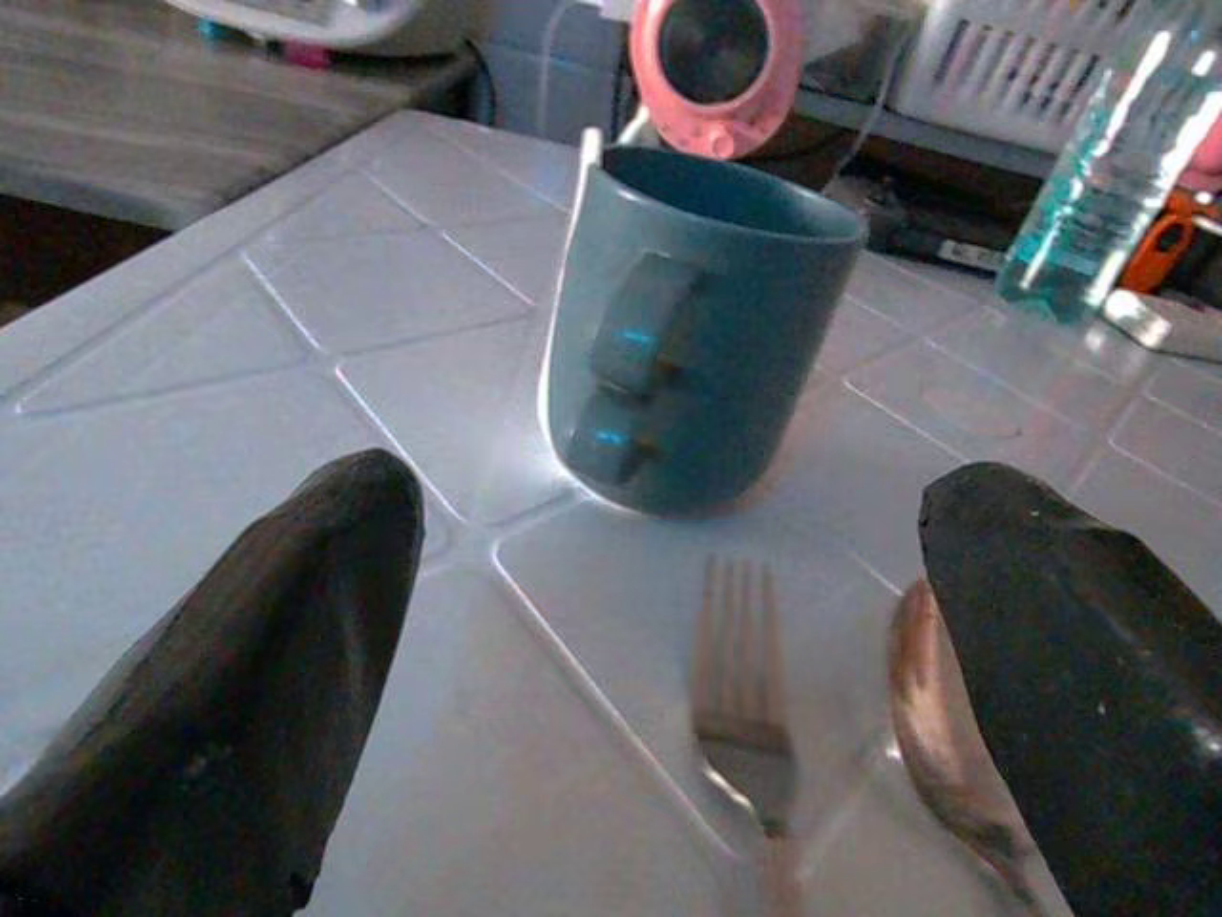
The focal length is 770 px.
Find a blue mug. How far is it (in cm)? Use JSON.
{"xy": [697, 327], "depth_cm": 18.7}
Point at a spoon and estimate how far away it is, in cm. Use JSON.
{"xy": [946, 736], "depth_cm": 16.1}
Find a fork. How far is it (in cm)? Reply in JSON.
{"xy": [747, 698], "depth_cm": 17.4}
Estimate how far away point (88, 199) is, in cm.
36.6
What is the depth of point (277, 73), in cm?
57.9
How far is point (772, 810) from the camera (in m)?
0.151
